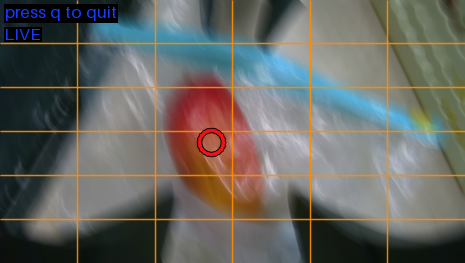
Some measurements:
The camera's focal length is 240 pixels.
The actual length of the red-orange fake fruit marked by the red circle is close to 3.3 inches.
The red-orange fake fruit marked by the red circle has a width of 2.0 inches.
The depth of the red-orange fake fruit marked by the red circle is 5.3 inches.
